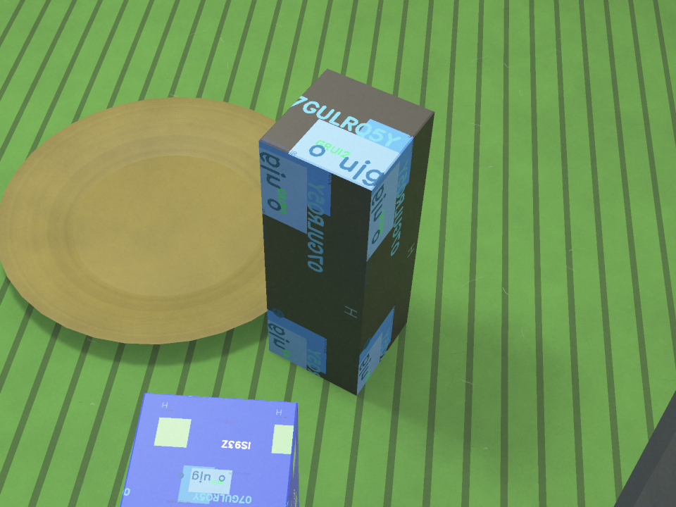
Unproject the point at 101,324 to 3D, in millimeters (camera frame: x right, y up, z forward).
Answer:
(-161, -49, 670)

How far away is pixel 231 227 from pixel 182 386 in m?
0.141

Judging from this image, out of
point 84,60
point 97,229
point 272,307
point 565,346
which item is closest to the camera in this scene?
point 272,307

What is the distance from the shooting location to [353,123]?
53.8 cm

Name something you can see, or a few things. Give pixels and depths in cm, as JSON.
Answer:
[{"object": "plate", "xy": [142, 222], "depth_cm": 74.8}]

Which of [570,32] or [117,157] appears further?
[570,32]

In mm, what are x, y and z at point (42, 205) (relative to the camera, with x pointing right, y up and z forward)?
(-224, 37, 747)

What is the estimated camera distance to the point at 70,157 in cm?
77.8

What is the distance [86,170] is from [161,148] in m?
0.063

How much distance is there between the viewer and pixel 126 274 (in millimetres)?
715

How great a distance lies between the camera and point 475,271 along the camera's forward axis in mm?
731

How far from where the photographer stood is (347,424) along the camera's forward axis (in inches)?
25.37

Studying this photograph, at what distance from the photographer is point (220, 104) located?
813 mm

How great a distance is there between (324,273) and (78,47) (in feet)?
1.409

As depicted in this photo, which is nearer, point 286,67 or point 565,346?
point 565,346

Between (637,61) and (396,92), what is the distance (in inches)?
8.91

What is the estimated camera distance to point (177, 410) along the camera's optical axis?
434 millimetres

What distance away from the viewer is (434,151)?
812 millimetres
